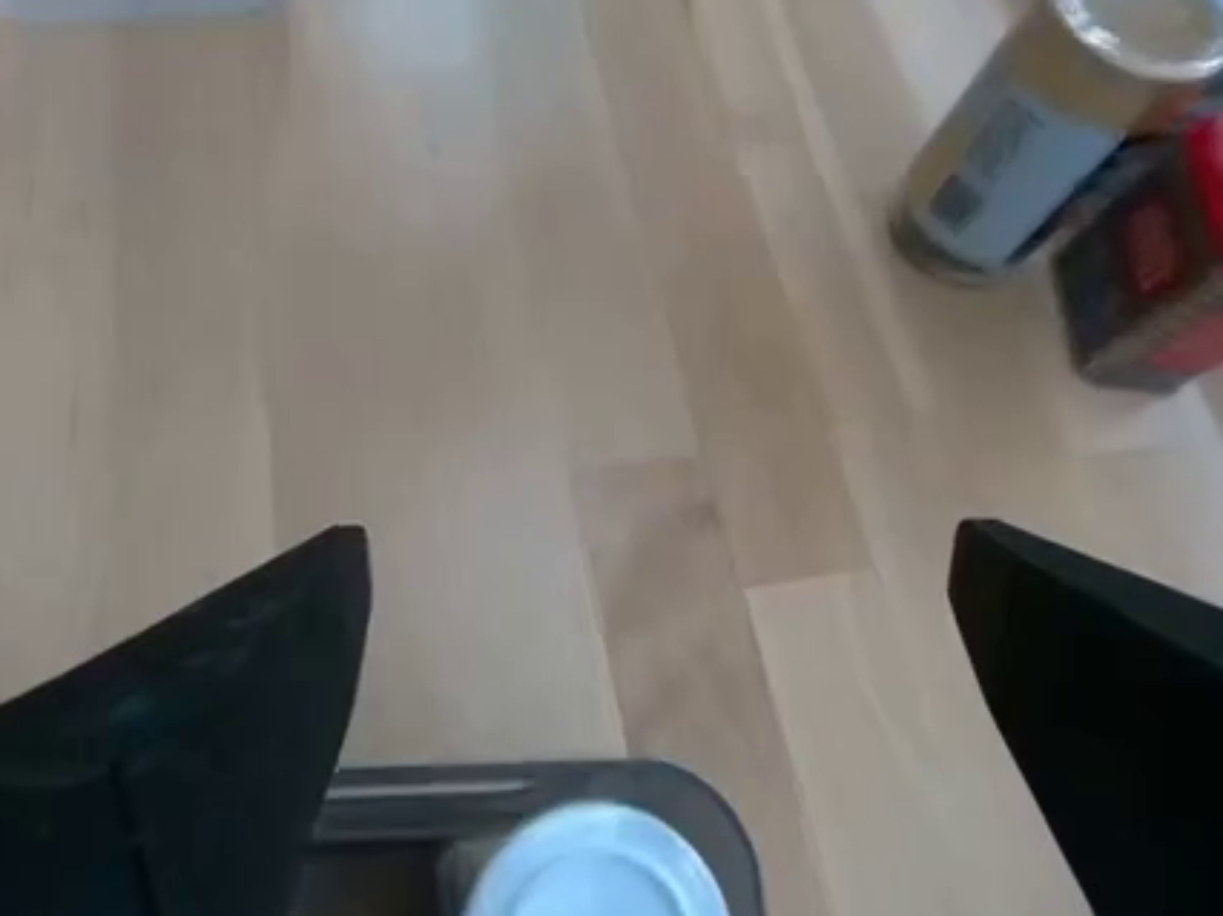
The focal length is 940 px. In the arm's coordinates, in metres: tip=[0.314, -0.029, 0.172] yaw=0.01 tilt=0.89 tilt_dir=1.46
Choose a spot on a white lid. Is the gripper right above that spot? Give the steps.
White lid: pixel (598, 871)
Going straight down, the gripper lands at: (513, 796)
Offset right in the picture ≈ 0.004 m
Offset up in the picture ≈ -0.026 m
Picture right, in the arm's axes = (cos(yaw), sin(yaw)) = (cos(0.01), sin(0.01)) = (1.000, 0.010)
Picture up, in the arm's axes = (-sin(yaw), cos(yaw)) = (-0.010, 1.000)
Move = offset right · picture right + offset up · picture up = 0.004 · (1.000, 0.010) + (-0.026) · (-0.010, 1.000) = (0.004, -0.026) m
Target = tip + move = (0.314, -0.029) + (0.004, -0.026) = (0.318, -0.055) m
Distance to move = √(0.004² + (-0.026)²) = 0.026 m
Lined up (within 0.02 m)? 0.026 ≥ 0.02, so no
